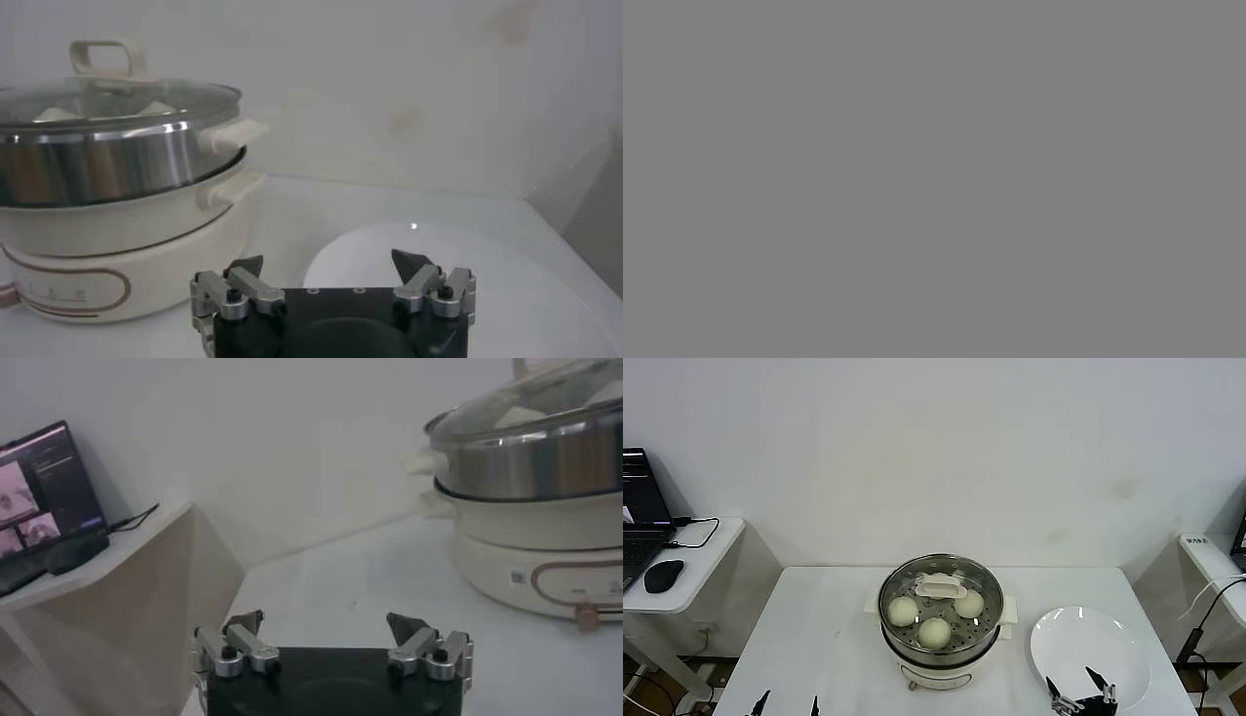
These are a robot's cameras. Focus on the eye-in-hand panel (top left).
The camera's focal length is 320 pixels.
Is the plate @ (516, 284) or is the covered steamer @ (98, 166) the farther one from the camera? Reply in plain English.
Depth comparison of the plate @ (516, 284) and the covered steamer @ (98, 166): the farther is the plate.
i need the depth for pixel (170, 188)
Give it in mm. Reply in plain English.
The distance between the lens and pixel (170, 188) is 307mm.
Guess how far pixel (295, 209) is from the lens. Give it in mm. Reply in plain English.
Along the camera's viewing axis, pixel (295, 209) is 588mm out.
